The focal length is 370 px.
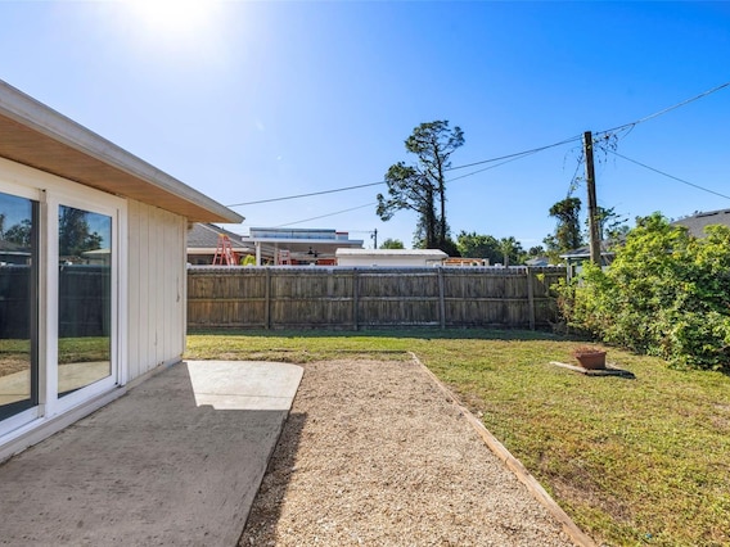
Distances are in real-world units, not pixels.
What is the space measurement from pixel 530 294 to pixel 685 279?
3737 millimetres

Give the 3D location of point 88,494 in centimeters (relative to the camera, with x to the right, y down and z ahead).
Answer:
(-162, 129, 211)

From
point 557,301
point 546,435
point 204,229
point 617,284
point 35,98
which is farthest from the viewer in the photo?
point 204,229

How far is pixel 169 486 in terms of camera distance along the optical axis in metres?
2.24

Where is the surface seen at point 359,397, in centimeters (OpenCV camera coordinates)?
(-7, 140, 422)

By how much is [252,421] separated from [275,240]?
45.6ft

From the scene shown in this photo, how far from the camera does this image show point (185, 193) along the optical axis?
4.05 meters

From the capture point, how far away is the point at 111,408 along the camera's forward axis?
11.7 ft

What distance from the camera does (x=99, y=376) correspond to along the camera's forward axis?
370 cm

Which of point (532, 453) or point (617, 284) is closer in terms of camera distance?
point (532, 453)

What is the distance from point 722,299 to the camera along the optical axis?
6099 millimetres

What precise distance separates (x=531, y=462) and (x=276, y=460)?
6.00ft

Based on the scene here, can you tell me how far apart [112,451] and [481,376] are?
4296 millimetres

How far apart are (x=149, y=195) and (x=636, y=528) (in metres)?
4.91

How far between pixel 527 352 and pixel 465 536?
569 centimetres

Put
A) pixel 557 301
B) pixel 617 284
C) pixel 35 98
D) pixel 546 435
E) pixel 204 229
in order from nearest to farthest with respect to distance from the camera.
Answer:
1. pixel 35 98
2. pixel 546 435
3. pixel 617 284
4. pixel 557 301
5. pixel 204 229

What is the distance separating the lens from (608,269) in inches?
310

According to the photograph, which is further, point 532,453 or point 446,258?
point 446,258

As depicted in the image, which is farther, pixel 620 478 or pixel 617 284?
pixel 617 284

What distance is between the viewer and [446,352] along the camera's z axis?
696cm

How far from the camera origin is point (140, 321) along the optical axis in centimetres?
445

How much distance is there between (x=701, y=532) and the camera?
205 centimetres

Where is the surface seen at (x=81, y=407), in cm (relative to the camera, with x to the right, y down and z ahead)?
(-260, 123, 331)
